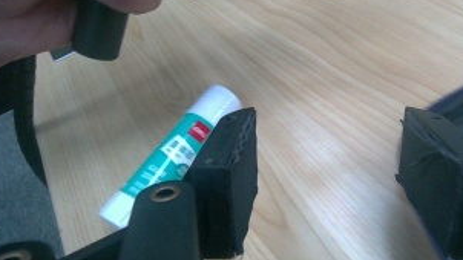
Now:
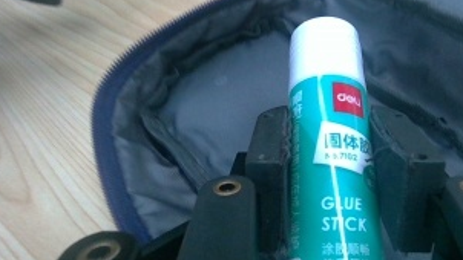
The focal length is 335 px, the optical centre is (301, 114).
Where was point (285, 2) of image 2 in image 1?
out of view
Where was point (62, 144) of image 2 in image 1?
[306, 174]
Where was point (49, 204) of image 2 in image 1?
[306, 235]
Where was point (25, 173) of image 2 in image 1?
[275, 196]
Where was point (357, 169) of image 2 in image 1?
out of view
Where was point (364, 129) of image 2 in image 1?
out of view
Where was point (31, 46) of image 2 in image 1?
[255, 65]
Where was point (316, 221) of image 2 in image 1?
out of view
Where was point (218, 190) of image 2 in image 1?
on the gripper
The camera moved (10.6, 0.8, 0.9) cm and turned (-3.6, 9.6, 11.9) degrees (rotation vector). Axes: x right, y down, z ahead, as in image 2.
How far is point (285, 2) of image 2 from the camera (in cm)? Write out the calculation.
In image 1: out of view, so can't triangulate
Depth ≈ 18.9 cm
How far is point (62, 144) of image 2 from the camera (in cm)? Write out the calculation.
In image 1: (306, 174)
Lens distortion: small
With the camera's turn undone = (306, 174) rotated by (3.6, -9.6, -11.9) degrees = (260, 157)
Shift in x = 260 - 62 = 198 px
Pixels from centre = 260 - 301 = -41 px
Depth = (focal length * move right - pixels from centre * move ahead) / shift = (335 * 10.6 - (-41) * 0.9) / 198 = (3551 - (-36.9)) / 198 = 3587.9 / 198 = 18.1 cm
